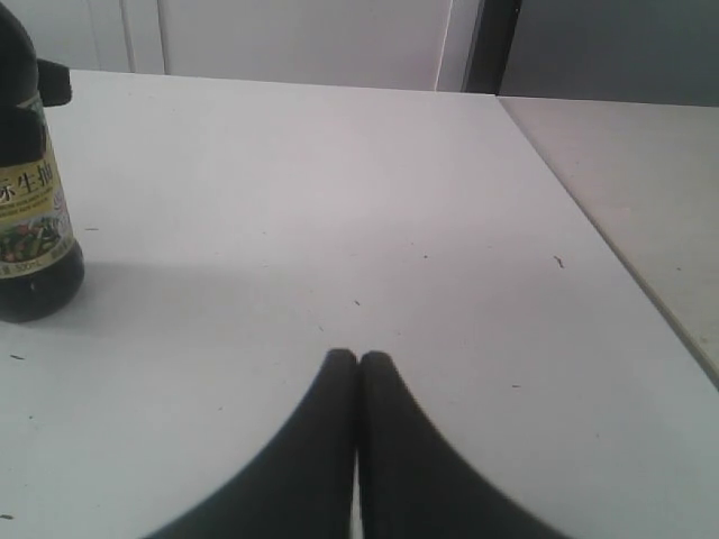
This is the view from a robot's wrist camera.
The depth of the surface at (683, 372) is 34.4cm.
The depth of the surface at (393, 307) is 37.1cm.
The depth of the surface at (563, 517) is 26.1cm.
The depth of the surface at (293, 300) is 37.0cm.
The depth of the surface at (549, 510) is 26.3cm.
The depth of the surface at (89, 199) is 45.2cm.
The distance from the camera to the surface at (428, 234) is 44.5cm.
